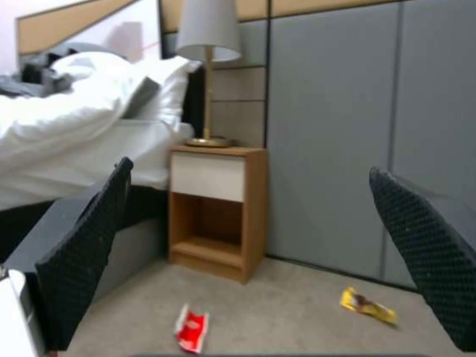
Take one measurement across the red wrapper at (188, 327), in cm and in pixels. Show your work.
Actual span ≈ 9.4 cm
Edge pixels: (175, 324), (205, 333)
Apparent span = √((205 − 175)² + (333 − 324)²) = 31 px
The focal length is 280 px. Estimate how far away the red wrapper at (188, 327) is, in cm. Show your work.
Depth = focal length × actual span ÷ apparent span = 280 × 9.4 ÷ 31 = 84.9 cm
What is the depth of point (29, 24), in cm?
219.1
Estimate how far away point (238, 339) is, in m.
0.825
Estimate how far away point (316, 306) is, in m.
1.020
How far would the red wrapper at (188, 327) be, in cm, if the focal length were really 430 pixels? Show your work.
Depth = focal length × actual span ÷ apparent span = 430 × 9.4 ÷ 31 = 130.4 cm
